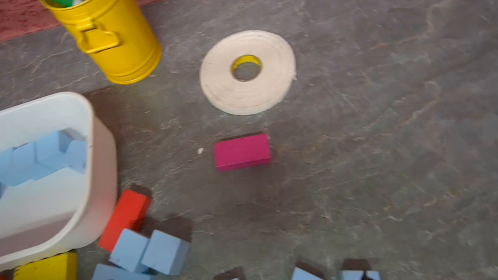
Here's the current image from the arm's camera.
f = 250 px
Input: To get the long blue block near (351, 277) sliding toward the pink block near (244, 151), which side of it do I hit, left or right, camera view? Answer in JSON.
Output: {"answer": "right"}
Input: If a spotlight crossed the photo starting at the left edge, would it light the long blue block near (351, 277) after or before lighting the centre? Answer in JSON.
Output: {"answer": "after"}
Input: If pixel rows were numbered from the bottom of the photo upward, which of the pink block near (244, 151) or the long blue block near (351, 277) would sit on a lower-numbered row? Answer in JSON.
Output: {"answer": "the long blue block"}
